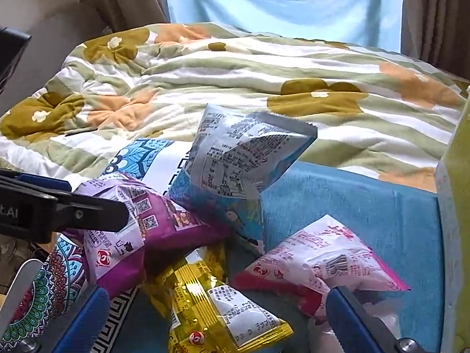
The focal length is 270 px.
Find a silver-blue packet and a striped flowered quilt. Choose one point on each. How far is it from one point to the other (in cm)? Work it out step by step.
Silver-blue packet: at (236, 166), depth: about 19.0 cm
Striped flowered quilt: at (257, 71), depth: about 70.9 cm
Gap across the image: about 41.4 cm
Depth gap = 70.9 - 19.0 = 51.9 cm
Total distance = sqrt(gap across the image^2 + depth gap^2) = sqrt(41.4^2 + 51.9^2) = 66.4 cm
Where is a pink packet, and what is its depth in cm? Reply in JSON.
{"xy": [318, 261], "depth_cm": 15.3}
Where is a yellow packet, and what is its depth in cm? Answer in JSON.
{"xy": [211, 320], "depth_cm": 15.0}
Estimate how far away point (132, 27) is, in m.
1.081
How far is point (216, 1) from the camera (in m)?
1.034
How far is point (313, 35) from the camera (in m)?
1.017
